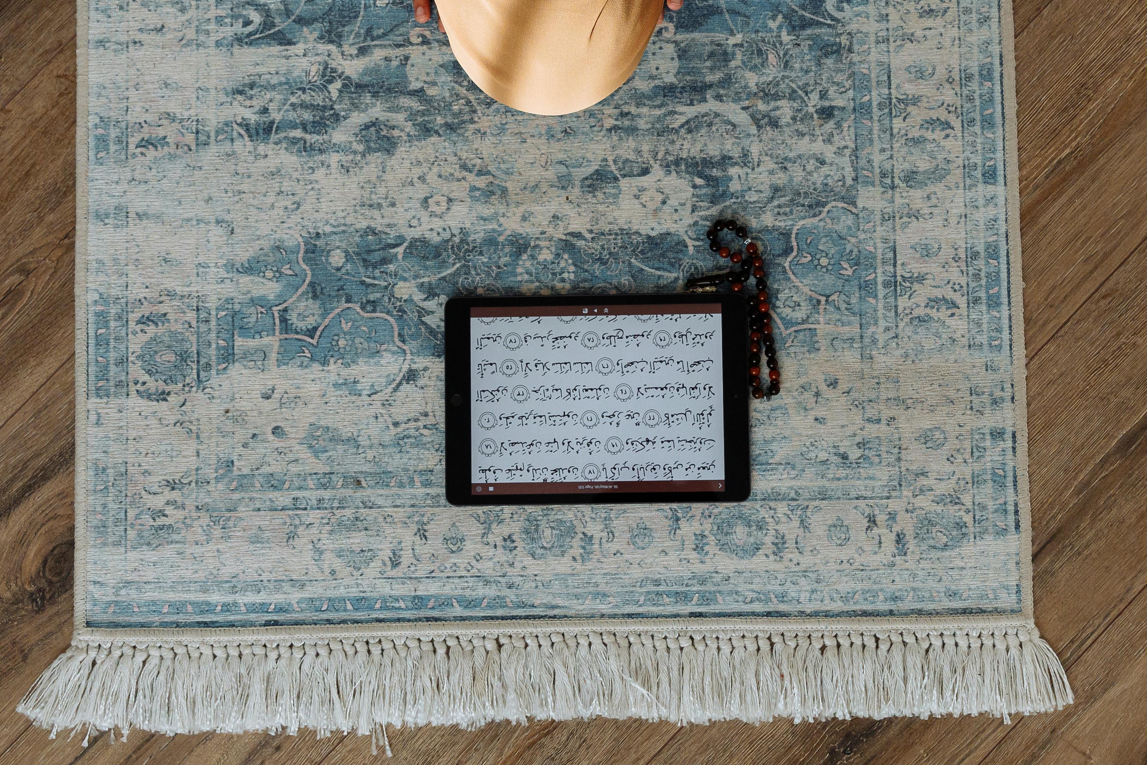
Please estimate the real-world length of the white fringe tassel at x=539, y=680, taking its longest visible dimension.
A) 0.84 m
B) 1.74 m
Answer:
A) 0.84 m
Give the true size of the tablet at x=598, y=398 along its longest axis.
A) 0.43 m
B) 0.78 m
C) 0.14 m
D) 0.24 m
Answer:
D) 0.24 m
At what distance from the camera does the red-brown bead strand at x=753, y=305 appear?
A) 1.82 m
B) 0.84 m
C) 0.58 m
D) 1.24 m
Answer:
D) 1.24 m
